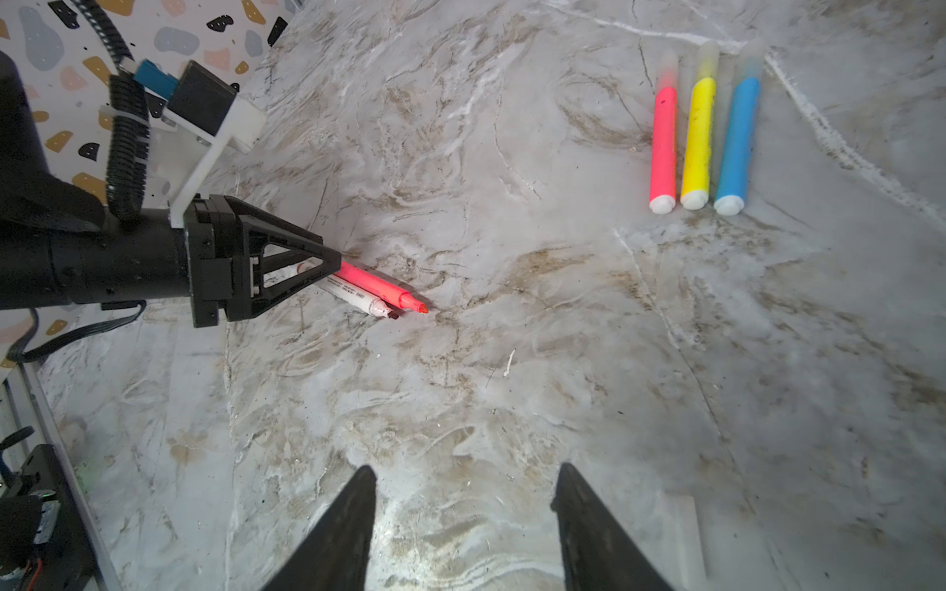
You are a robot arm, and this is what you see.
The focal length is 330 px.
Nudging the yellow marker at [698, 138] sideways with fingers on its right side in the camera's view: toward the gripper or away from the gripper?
toward the gripper

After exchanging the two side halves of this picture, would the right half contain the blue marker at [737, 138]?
no

